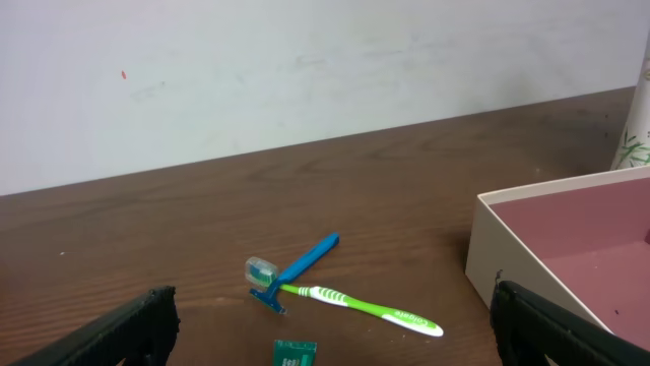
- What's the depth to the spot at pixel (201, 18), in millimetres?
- About 491 mm from the camera.
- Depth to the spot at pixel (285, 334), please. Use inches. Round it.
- I'd estimate 11 in.
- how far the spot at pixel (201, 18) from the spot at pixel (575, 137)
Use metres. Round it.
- Estimated: 0.62 m.
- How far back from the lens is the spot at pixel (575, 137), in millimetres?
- Roughly 529 mm from the viewpoint.
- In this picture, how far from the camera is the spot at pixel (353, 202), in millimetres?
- Maybe 439 mm.
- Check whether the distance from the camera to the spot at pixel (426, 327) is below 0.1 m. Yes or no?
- No
